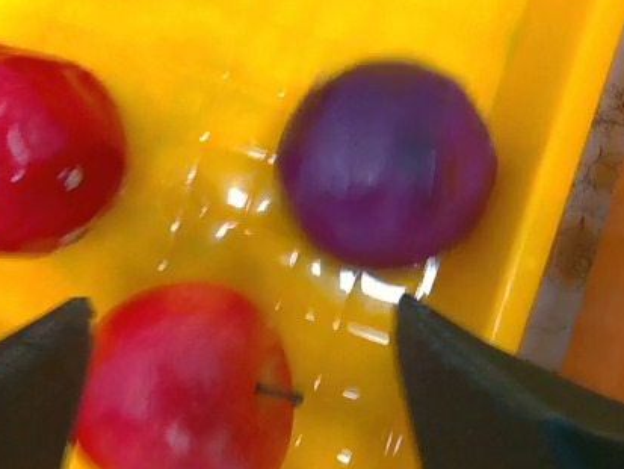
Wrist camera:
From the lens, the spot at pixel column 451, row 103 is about 7.8 inches away.
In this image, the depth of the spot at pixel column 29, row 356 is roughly 4.0 inches.
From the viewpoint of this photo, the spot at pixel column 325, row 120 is 7.7 inches away.
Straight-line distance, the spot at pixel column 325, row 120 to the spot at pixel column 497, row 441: 4.9 inches.
